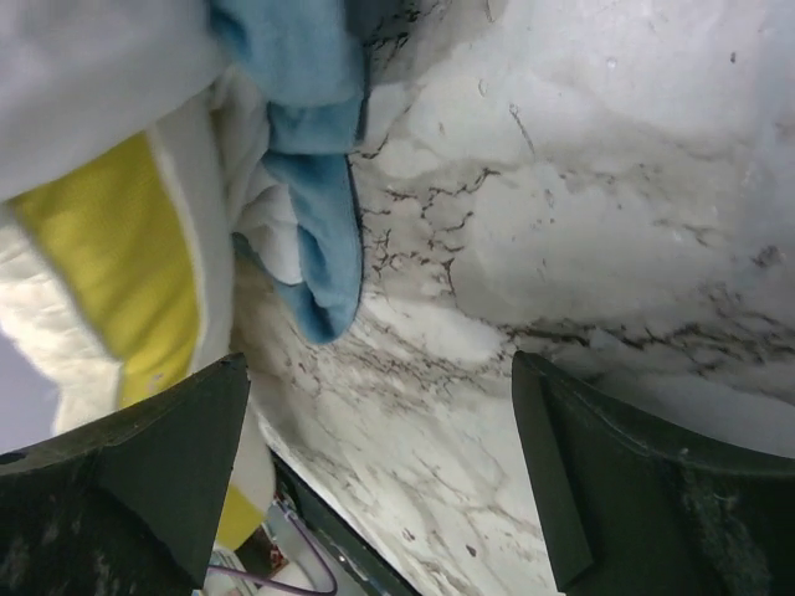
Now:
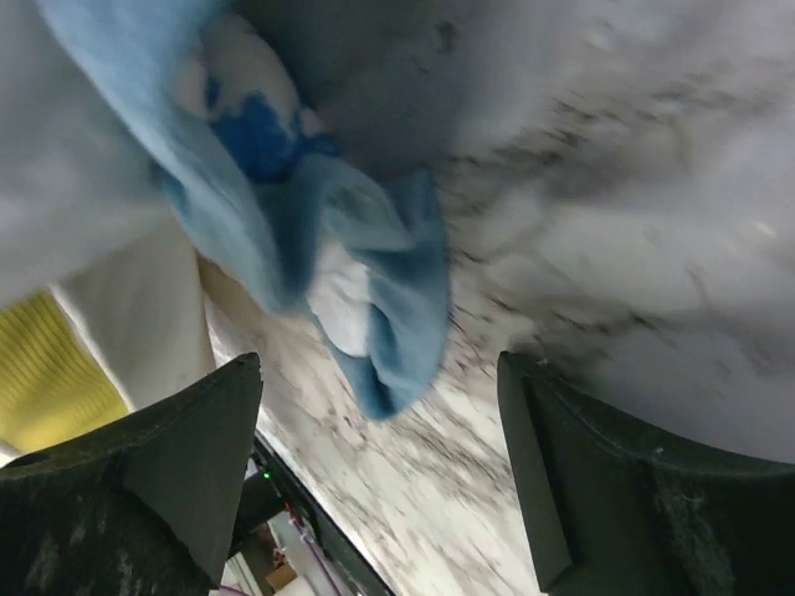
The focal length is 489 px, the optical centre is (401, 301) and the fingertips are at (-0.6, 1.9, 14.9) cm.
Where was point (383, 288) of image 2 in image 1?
[301, 206]
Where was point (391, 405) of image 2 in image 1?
[331, 329]
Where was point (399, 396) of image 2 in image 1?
[336, 319]
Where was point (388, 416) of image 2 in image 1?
[329, 342]
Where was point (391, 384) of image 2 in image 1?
[328, 306]
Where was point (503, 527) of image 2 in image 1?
[436, 426]
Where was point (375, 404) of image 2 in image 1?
[315, 327]
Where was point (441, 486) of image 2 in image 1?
[383, 404]
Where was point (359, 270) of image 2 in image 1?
[282, 190]
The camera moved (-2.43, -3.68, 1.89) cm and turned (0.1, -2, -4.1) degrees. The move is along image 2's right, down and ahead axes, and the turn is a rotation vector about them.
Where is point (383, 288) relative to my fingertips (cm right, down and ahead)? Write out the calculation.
Same point in image 1: (301, 206)
Lens distortion: small
Corrected for the turn = (301, 206) rotated by (-0.1, 2, 4.1) degrees = (326, 201)
Disparity in y = 201 - 288 = -87 px
Pixels from centre = 201 - 301 = -100 px
Depth = (focal length * move down - pixels from centre * move ahead) / disparity = (489 * (-3.68) - (-100) * 1.89) / (-87) = (-1799.52 - (-189)) / (-87) = -1610.52 / (-87) = 18.5 cm
Right of the camera = (x - centre x) * depth / focal length = (383 - 401) * 18.5 / 489 = -0.7 cm
Down from the camera = (y - centre y) * depth / focal length = (288 - 301) * 18.5 / 489 = -0.5 cm
From the fingertips = (right, down, depth) - fingertips = (-0.7, -0.5, 18.5) - (-0.6, 1.9, 14.9) = (-0.1, -2.4, 3.6) cm
Is that point where the fingertips would close? no
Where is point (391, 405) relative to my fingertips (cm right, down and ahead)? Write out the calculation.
Same point in image 1: (331, 329)
Lens distortion: small
Corrected for the turn = (331, 329) rotated by (-0.1, 2, 4.1) degrees = (346, 325)
Disparity in y = 325 - 405 = -80 px
Pixels from centre = 325 - 301 = 24 px
Depth = (focal length * move down - pixels from centre * move ahead) / disparity = (489 * (-3.68) - 24 * 1.89) / (-80) = (-1799.52 - 45.36) / (-80) = -1844.88 / (-80) = 23.1 cm
Right of the camera = (x - centre x) * depth / focal length = (391 - 401) * 23.1 / 489 = -0.5 cm
Down from the camera = (y - centre y) * depth / focal length = (405 - 301) * 23.1 / 489 = 4.9 cm
From the fingertips = (right, down, depth) - fingertips = (-0.5, 4.9, 23.1) - (-0.6, 1.9, 14.9) = (0.1, 3.0, 8.2) cm
Is that point where the fingertips would close? no
